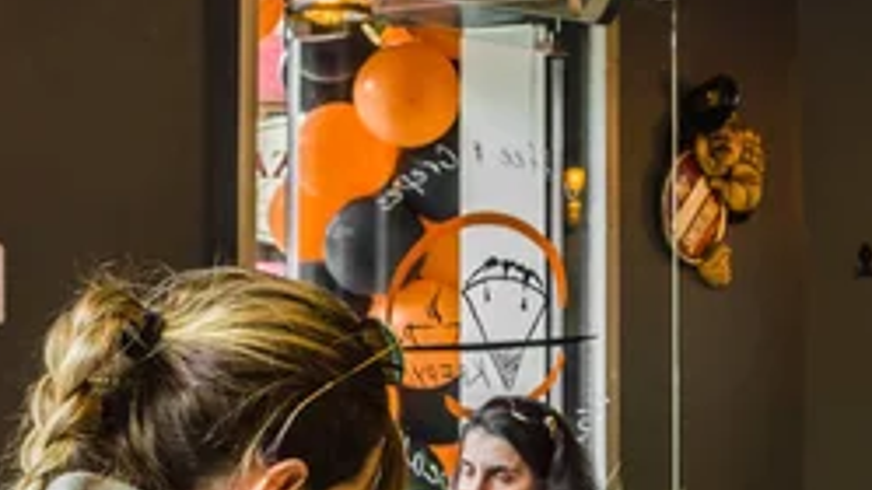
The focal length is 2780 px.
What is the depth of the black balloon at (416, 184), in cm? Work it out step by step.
Endpoints: (436, 142), (436, 219)
Physical size ≈ 21.7 cm
Size in pixels = 219 - 142 = 77 px
Depth = focal length × physical size / size in pixels = 2780 × 21.7 / 77 = 783.5 cm
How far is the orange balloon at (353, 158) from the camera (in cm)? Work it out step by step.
Endpoints: (295, 154), (398, 154)
Physical size ≈ 28.0 cm
Size in pixels = 398 - 295 = 103 px
Depth = focal length × physical size / size in pixels = 2780 × 28.0 / 103 = 755.7 cm
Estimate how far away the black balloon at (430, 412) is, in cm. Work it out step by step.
Endpoints: (399, 412), (462, 412)
Physical size ≈ 17.8 cm
Size in pixels = 462 - 399 = 63 px
Depth = focal length × physical size / size in pixels = 2780 × 17.8 / 63 = 785.5 cm
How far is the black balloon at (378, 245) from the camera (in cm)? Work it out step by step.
Endpoints: (398, 194), (337, 289)
Physical size ≈ 31.4 cm
Size in pixels = √((398 - 337)² + (289 - 194)²) = 113 px
Depth = focal length × physical size / size in pixels = 2780 × 31.4 / 113 = 772.5 cm
